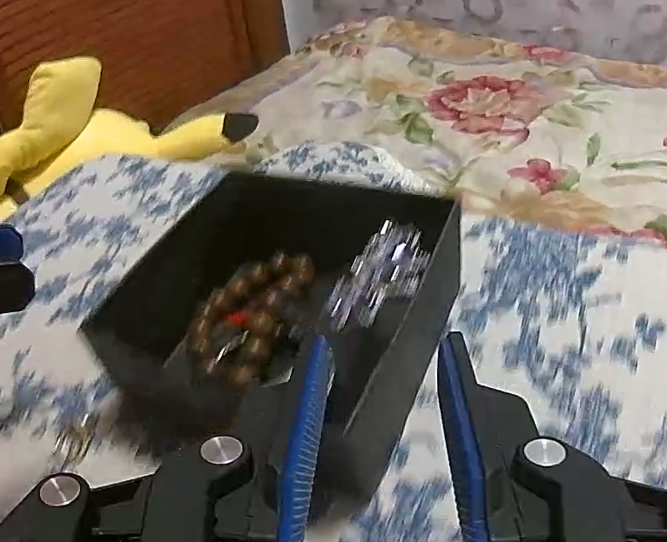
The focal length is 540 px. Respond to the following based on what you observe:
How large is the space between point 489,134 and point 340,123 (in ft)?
0.947

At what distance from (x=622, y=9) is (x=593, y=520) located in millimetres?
2048

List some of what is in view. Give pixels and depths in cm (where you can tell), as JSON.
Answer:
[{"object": "floral bedspread", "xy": [560, 118], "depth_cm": 95.5}, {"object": "brown wooden bead bracelet", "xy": [246, 310]}, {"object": "black open box", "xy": [412, 318], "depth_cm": 19.5}, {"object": "yellow plush toy", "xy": [72, 144], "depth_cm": 66.6}]

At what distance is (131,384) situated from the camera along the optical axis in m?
0.220

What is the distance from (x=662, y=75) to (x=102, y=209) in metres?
1.227

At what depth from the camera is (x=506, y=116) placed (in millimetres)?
986

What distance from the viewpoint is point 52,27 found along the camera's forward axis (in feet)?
2.705

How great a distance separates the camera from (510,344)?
0.239 meters

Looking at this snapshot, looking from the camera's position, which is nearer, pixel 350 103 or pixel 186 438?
pixel 186 438

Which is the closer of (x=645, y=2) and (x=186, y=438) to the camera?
(x=186, y=438)

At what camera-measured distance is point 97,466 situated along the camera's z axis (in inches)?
8.75

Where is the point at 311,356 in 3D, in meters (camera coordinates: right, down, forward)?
(-0.005, 0.018, 0.112)

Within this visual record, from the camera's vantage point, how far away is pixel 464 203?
0.766 meters

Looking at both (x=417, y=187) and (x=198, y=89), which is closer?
(x=417, y=187)

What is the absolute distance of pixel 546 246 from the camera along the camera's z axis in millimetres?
278

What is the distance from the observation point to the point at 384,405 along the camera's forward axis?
0.185 metres

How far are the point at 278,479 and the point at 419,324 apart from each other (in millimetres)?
134

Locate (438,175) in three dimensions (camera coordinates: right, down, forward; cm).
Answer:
(16.7, -15.2, 83.7)
